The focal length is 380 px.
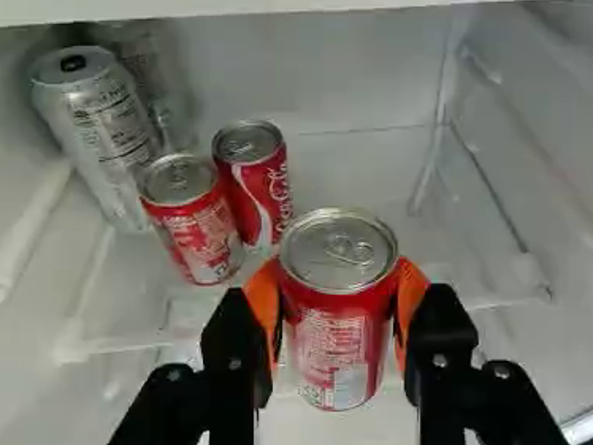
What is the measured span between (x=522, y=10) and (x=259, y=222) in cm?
28.6

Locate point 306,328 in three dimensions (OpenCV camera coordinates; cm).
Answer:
(0.5, 4.8, 17.2)

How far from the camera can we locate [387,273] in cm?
15.8

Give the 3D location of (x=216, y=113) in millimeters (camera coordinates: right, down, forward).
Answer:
(-93, -129, 451)

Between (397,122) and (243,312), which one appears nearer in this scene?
(243,312)

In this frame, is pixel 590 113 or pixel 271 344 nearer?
pixel 271 344

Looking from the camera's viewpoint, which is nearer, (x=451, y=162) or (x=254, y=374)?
(x=254, y=374)

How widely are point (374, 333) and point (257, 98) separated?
13.67 inches

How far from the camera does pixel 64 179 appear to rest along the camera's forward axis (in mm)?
318

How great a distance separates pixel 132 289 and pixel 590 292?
1.315 ft

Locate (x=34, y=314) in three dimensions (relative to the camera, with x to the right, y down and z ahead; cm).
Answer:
(-18.0, 6.3, 28.1)

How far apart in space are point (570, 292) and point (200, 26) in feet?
1.367

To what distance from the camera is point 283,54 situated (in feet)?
1.358

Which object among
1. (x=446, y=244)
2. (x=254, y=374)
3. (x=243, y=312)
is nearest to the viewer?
(x=254, y=374)

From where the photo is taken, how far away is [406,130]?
1.593ft

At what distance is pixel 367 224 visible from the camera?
6.93 inches

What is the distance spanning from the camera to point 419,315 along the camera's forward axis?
0.140m

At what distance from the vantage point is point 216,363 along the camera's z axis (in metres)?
0.127

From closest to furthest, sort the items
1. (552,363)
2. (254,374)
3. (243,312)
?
1. (254,374)
2. (243,312)
3. (552,363)

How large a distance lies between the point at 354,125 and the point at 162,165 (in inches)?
10.76

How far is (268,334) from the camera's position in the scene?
0.150 m

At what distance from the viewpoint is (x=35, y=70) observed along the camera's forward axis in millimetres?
272

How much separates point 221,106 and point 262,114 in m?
0.048
